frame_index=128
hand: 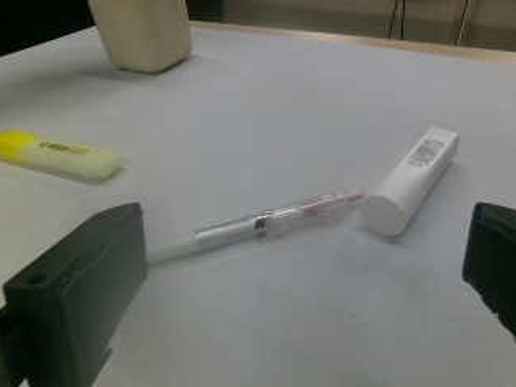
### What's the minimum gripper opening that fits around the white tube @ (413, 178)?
24 mm

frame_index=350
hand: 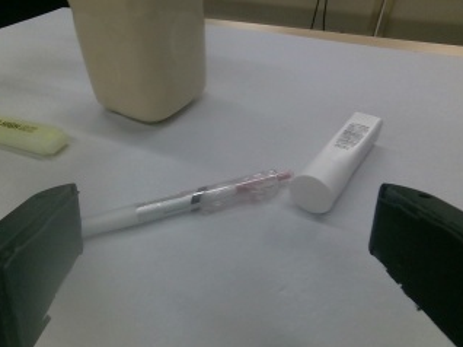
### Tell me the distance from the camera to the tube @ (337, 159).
179 mm

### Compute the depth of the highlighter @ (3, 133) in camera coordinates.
242 mm

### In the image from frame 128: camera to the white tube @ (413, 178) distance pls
186 mm

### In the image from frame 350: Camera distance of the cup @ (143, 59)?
216 mm

